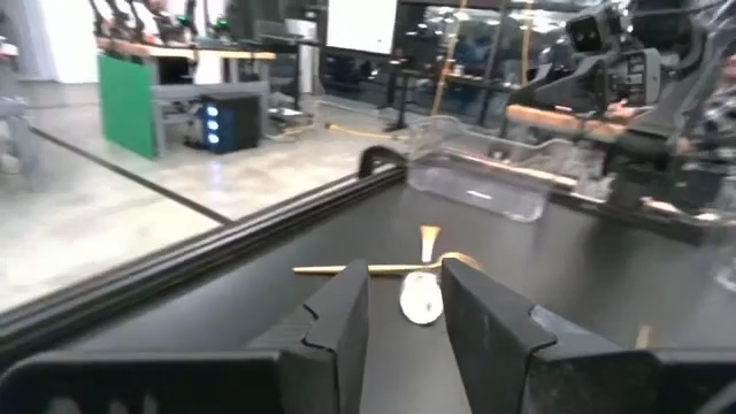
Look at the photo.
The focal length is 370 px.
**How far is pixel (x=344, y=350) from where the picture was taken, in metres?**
approximately 0.064 m

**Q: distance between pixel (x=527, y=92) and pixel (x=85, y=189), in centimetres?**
approximately 276.7 cm

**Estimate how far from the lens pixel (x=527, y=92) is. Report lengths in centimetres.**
approximately 44.8 cm

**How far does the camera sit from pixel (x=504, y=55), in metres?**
approximately 3.805 m

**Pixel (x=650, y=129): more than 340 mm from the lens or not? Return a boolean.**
true

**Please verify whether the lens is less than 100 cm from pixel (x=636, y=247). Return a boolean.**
true

